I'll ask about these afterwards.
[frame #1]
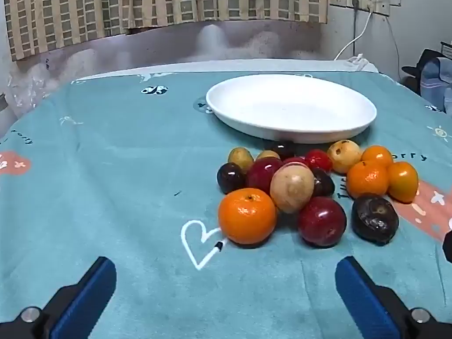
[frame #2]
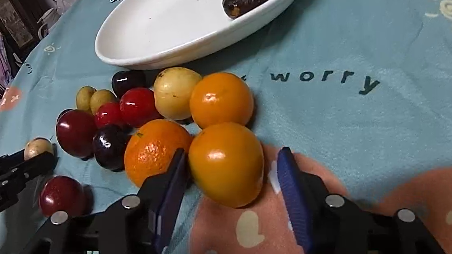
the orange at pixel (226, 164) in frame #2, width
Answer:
Around 3.5 centimetres across.
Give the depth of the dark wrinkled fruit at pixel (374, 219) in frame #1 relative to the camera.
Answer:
Its depth is about 19.6 centimetres.
